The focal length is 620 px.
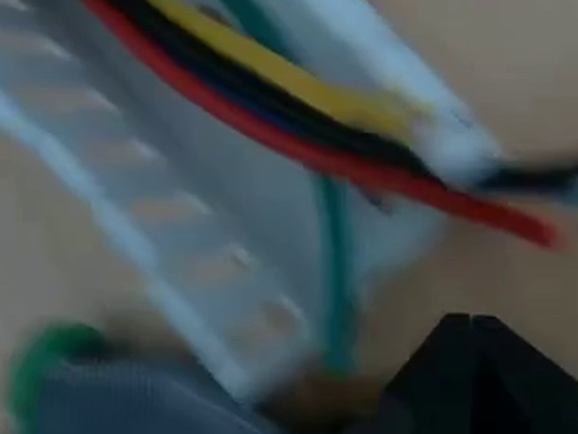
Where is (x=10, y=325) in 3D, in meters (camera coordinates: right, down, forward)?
(-0.069, 0.028, 0.171)

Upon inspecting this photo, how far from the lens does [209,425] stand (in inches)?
4.86

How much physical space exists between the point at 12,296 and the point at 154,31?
0.271ft

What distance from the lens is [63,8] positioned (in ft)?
0.484

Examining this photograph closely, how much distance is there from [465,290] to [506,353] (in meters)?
0.043

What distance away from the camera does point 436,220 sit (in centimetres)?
12.5

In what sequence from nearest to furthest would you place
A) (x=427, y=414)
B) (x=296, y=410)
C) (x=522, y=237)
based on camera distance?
(x=427, y=414), (x=522, y=237), (x=296, y=410)

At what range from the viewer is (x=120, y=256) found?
0.156m

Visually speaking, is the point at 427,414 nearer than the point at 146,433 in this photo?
Yes

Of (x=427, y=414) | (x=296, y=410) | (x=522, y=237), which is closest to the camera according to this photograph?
(x=427, y=414)

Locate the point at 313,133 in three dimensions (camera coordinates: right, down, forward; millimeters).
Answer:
(5, -15, 114)

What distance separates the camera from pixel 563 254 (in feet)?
0.377

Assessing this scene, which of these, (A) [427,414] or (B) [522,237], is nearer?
(A) [427,414]

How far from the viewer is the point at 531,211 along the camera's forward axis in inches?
4.60

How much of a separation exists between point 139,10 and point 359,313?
0.247 ft

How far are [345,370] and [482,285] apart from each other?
36 mm

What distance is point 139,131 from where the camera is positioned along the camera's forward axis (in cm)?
13.7

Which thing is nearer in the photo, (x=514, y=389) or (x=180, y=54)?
(x=514, y=389)

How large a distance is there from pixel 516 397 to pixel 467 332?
0.023 metres

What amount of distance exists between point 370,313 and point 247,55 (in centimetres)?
5.8

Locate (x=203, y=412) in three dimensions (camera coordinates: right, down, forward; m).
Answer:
(-0.016, 0.038, 0.124)

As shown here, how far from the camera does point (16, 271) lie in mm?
168

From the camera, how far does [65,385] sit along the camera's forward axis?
142mm
